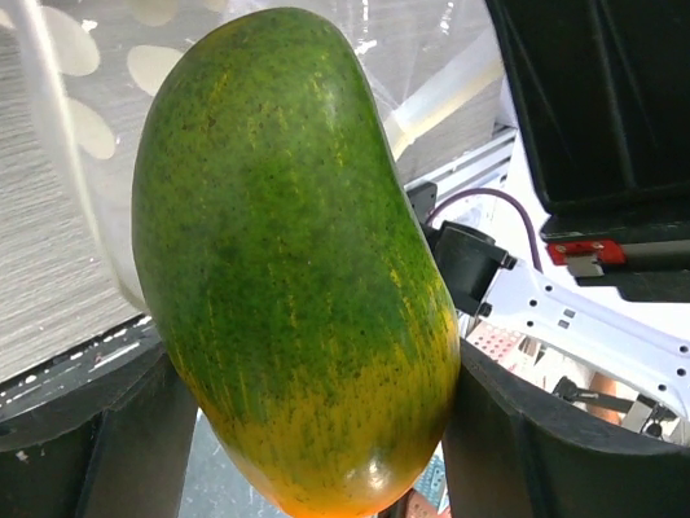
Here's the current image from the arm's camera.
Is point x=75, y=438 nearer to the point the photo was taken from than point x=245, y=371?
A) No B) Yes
B
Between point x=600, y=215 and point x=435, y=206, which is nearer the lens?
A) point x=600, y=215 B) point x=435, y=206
A
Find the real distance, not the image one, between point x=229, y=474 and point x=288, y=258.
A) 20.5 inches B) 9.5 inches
A
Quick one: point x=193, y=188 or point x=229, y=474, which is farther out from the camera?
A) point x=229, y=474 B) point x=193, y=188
A
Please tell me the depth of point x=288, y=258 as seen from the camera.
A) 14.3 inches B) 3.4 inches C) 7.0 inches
B
